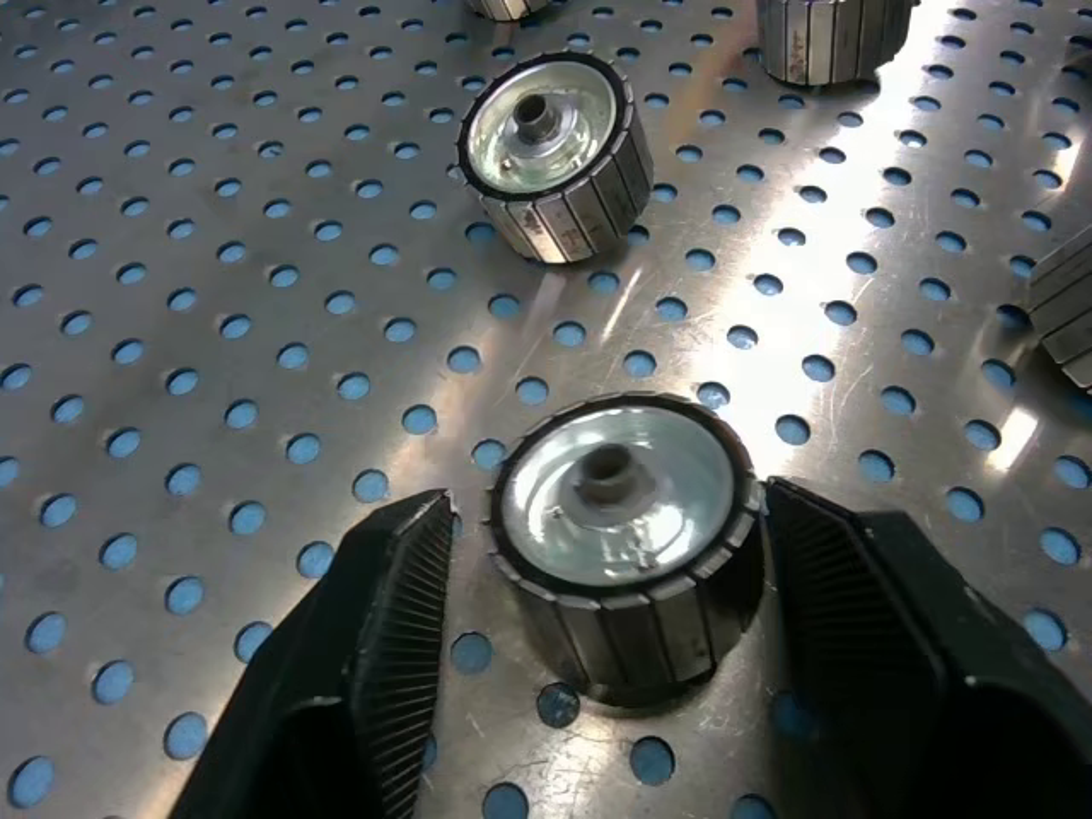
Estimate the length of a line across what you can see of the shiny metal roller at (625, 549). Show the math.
Real size ~ 3.7 cm
Endpoints: (520, 602), (758, 483)
Apparent size = sqrt((758 - 520)**2 + (602 - 483)**2) = 266 px
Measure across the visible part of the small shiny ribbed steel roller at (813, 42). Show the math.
Real size ~ 3.3 cm
Endpoints: (761, 42), (903, 42)
Apparent size = 903 - 761 = 142 px
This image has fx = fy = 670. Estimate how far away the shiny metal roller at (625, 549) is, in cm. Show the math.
Depth = focal length * real size / apparent size = 670 * 3.7 / 266 = 9.3 cm
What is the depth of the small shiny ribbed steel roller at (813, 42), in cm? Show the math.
Depth = focal length * real size / apparent size = 670 * 3.3 / 142 = 15.6 cm
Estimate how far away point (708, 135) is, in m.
0.161
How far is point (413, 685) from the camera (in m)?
0.087
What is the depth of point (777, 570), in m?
0.107
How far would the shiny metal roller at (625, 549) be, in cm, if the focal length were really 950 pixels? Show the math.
Depth = focal length * real size / apparent size = 950 * 3.7 / 266 = 13.2 cm
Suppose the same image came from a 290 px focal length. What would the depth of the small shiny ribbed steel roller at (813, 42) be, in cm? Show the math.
Depth = focal length * real size / apparent size = 290 * 3.3 / 142 = 6.7 cm
